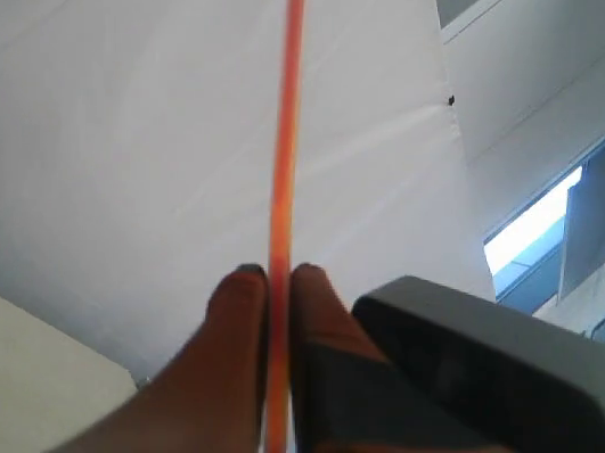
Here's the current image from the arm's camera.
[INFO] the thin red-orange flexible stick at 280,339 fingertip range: 15 mm.
